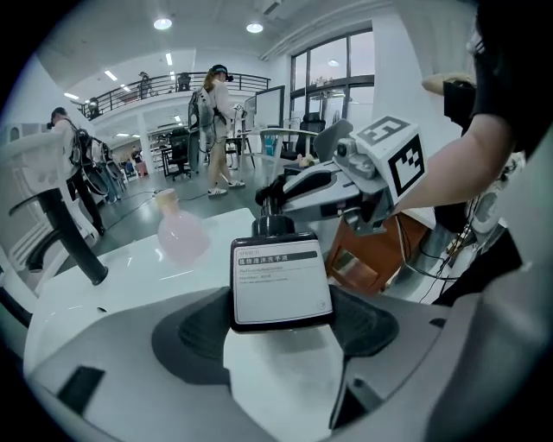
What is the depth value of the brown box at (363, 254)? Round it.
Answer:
Roughly 64 centimetres.
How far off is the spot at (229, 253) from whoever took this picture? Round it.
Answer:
Roughly 20 centimetres.
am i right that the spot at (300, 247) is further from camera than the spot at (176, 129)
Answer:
No.
